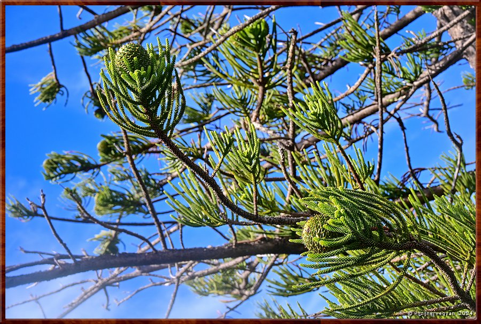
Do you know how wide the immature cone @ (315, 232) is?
6.7 cm
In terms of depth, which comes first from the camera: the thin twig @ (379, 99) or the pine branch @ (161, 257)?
The thin twig, I think.
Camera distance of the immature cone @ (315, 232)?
Depth: 118.5 cm.
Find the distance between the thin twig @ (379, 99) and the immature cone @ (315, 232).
approx 50.7 cm
